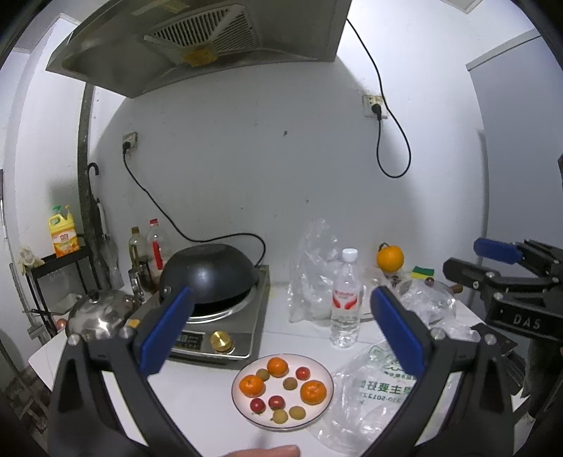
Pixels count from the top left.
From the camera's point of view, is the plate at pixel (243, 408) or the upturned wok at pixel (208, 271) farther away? the upturned wok
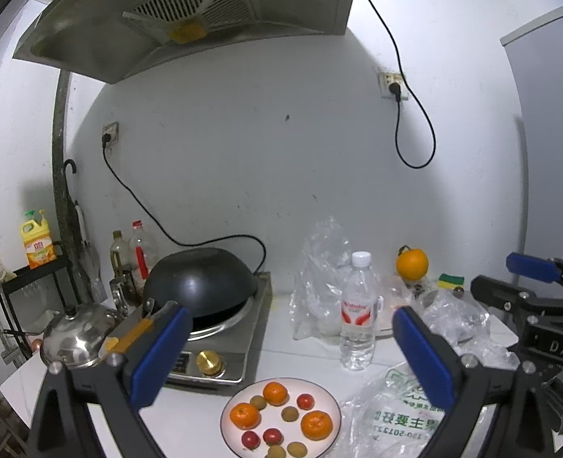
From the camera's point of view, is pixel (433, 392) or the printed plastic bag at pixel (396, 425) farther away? the printed plastic bag at pixel (396, 425)
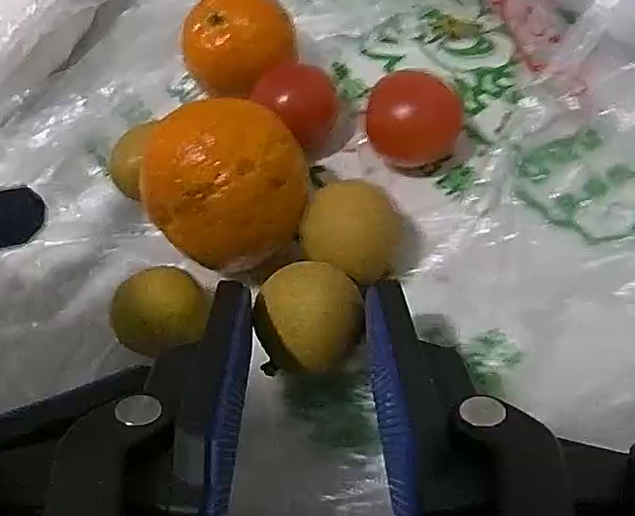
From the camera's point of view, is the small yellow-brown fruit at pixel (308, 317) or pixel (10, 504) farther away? the small yellow-brown fruit at pixel (308, 317)
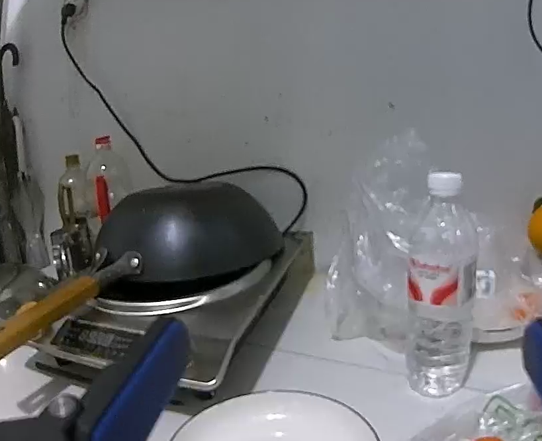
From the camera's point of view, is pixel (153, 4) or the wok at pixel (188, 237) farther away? pixel (153, 4)
